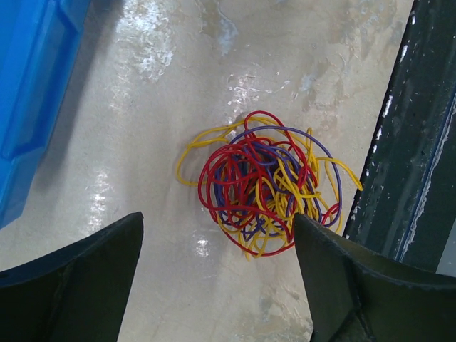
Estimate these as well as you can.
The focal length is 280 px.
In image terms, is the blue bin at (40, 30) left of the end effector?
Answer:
Yes.
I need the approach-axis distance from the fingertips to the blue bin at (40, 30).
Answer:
Approx. 4.7 cm.
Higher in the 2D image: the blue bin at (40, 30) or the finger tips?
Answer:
The blue bin at (40, 30).
